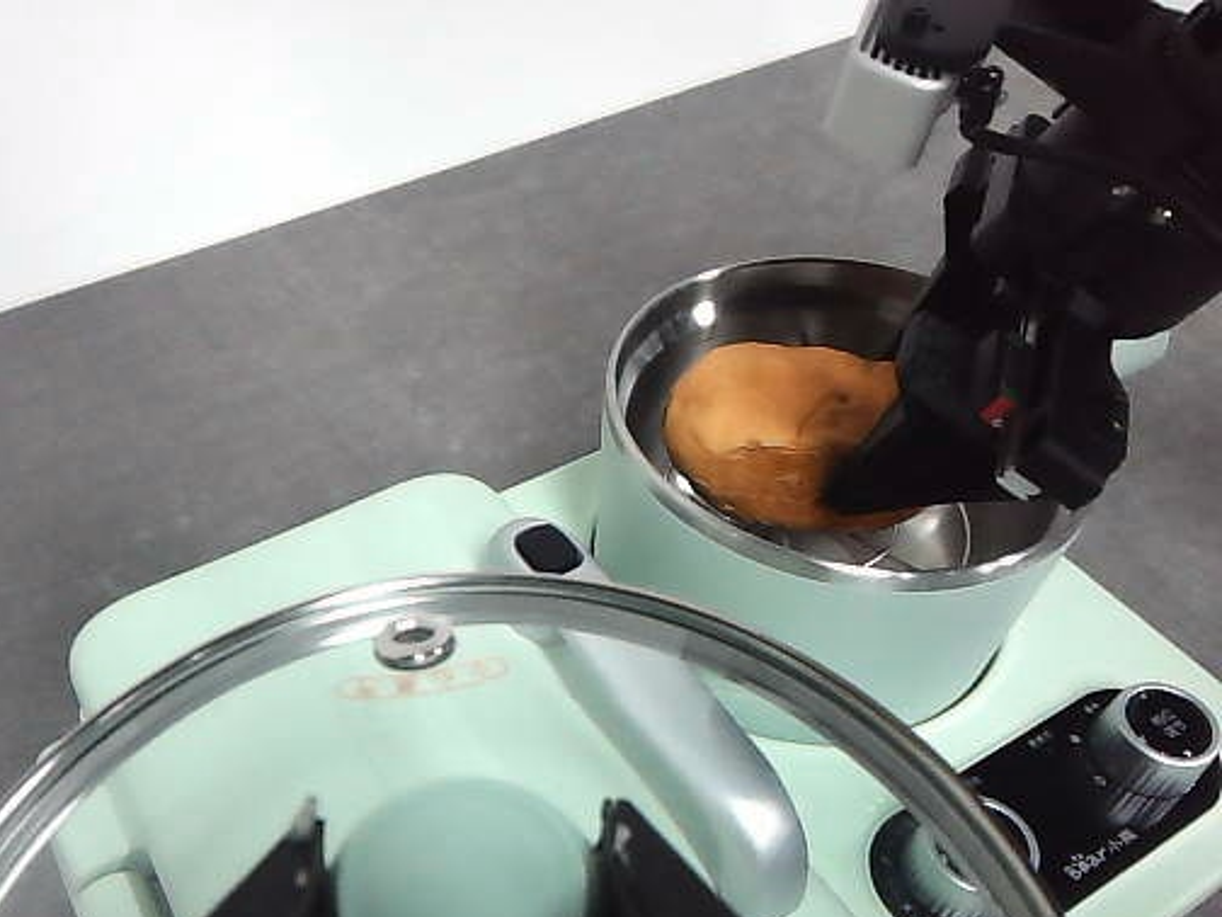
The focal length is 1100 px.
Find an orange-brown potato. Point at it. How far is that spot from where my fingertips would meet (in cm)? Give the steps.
Where the fingertips would meet: at (473, 848), depth ≈ 12.3 cm
Orange-brown potato: at (767, 418), depth ≈ 36.2 cm
Forward = object depth − fingertip depth = 36.2 − 12.3 = 23.9 cm
Right of the fingertips ≈ 9.8 cm
Down from the fingertips ≈ -8.4 cm
Distance = √(forward² + right² + down²) = √(23.9² + 9.8² + (-8.4)²) = 27.2 cm
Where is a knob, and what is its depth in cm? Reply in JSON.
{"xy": [1155, 738], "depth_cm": 35.8}
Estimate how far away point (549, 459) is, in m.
0.545
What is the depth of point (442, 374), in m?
0.588
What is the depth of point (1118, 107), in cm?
26.8
